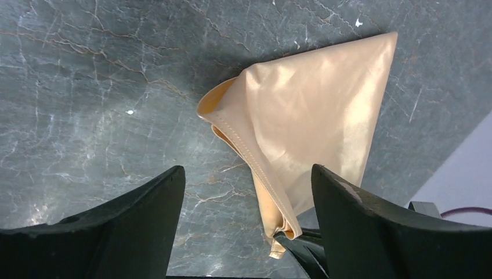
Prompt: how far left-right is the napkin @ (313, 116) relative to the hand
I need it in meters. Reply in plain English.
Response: 0.074 m right to line up with the napkin @ (313, 116).

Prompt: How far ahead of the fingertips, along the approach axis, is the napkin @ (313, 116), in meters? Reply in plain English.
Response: Around 0.117 m forward.

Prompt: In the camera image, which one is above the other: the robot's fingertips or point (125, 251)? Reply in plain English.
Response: In the camera image, the robot's fingertips are above point (125, 251).

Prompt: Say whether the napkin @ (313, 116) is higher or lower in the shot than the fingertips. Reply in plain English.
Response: In the shot, the napkin @ (313, 116) appears higher than the fingertips.

